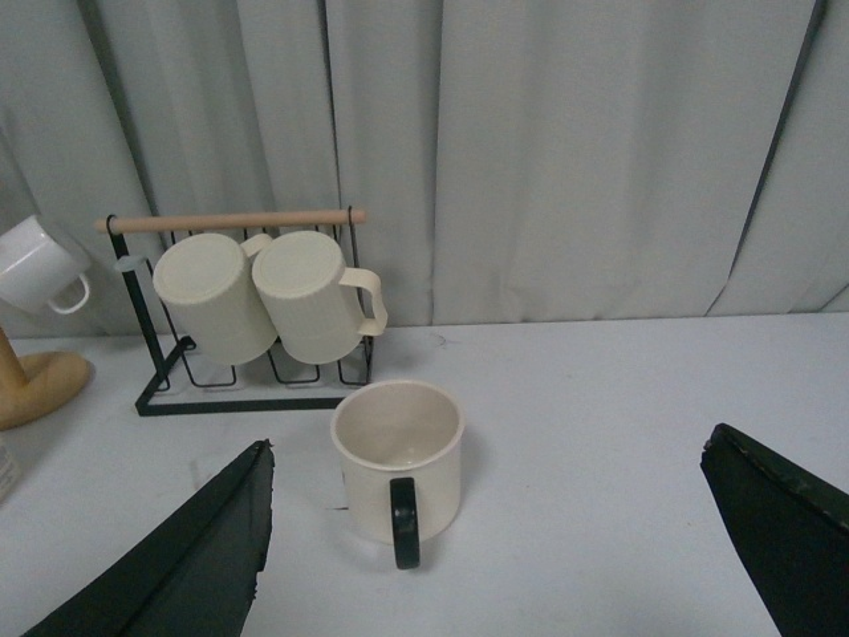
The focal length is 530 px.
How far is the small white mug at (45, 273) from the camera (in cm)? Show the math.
Real span ≈ 7.8 cm
Endpoints: (45, 220), (45, 303)
Apparent span = 303 − 220 = 83 px
Depth = focal length × real span ÷ apparent span = 530 × 7.8 ÷ 83 = 49.8 cm
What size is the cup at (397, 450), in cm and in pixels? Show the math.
Real span ≈ 13.4 cm
Endpoints: (397, 381), (397, 567)
Apparent span = 567 − 381 = 186 px
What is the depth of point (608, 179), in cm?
53.5
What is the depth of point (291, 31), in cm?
44.1
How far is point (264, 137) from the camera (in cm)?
48.9
